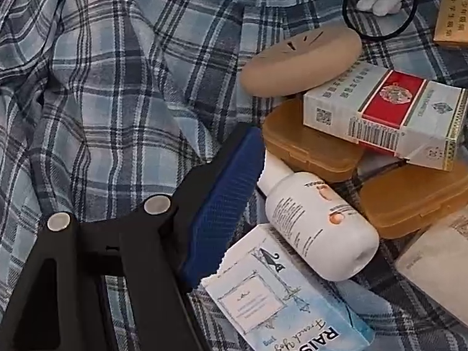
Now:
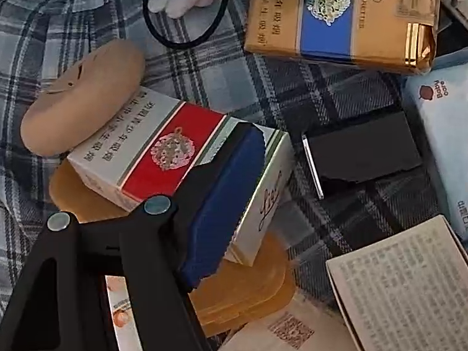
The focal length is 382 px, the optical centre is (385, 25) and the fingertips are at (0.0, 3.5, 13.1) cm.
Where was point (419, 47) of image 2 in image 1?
out of view
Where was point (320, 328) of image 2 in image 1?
out of view
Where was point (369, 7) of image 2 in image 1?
out of view
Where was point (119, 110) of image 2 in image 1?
[346, 69]
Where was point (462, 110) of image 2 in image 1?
out of view
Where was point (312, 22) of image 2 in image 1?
out of view
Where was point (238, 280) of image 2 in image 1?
[439, 181]
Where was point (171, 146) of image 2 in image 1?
[394, 92]
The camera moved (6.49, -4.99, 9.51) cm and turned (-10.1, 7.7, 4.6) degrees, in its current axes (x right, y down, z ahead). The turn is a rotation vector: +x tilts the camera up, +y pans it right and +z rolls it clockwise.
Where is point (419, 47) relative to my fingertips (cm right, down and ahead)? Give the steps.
In image 1: out of view, so can't triangulate
Depth ≈ 14.3 cm
Right of the camera = (x - centre x) × depth / focal length = (419 - 385) × 14.3 / 382 = 1.3 cm
Down from the camera = (y - centre y) × depth / focal length = (47 - 25) × 14.3 / 382 = 0.8 cm
Offset = (right, down, depth) - fingertips = (1.3, 0.8, 14.3) - (0.0, 3.5, 13.1) = (1.3, -2.7, 1.2) cm
Between the fingers? no
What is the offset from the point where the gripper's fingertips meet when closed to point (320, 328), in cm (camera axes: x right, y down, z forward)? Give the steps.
In image 1: out of view, so can't triangulate
Depth ≈ 11.8 cm
Right of the camera ≈ -2.6 cm
Down from the camera ≈ 12.4 cm
Offset = (right, down, depth) - fingertips = (-2.6, 12.4, 11.8) - (0.0, 3.5, 13.1) = (-2.6, 8.9, -1.3) cm
Between the fingers? no
